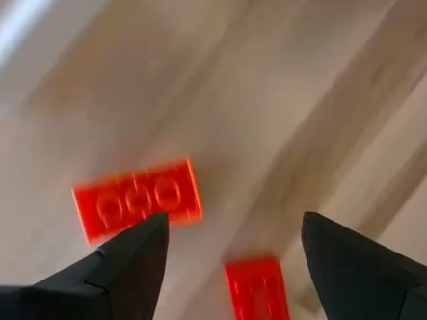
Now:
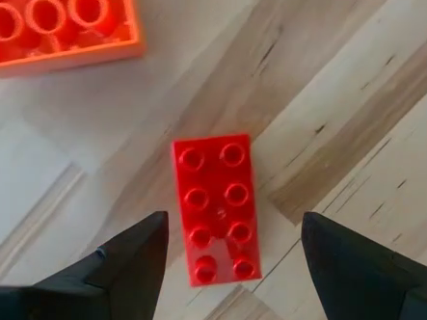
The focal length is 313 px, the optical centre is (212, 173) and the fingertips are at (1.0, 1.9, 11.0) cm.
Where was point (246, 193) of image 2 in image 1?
[281, 306]
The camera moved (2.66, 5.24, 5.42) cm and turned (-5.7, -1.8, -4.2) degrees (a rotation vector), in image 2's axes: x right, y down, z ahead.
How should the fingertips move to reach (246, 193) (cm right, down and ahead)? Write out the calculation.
Match in image 1: (281, 306)
Lens distortion: small
Without the rotation = (281, 306) rotated by (5.7, 1.8, 4.2) degrees = (280, 276)
Shift in y = 276 − 193 = 83 px
Pixels from centre = 276 − 173 = 103 px
Depth = (focal length × move down − pixels from centre × move ahead) ÷ shift = (313 × 5.24 − 103 × 5.42) ÷ 83 = (1640.12 − 558.26) ÷ 83 = 1081.86 ÷ 83 = 13.0 cm
Right of the camera = (x − centre x) × depth ÷ focal length = (246 − 212) × 13.0 ÷ 313 = 1.4 cm
Down from the camera = (y − centre y) × depth ÷ focal length = (193 − 173) × 13.0 ÷ 313 = 0.8 cm
From the fingertips = (right, down, depth) − fingertips = (1.4, 0.8, 13.0) − (1.0, 1.9, 11.0) = (0.4, -1.1, 2.0) cm
Between the fingers? no
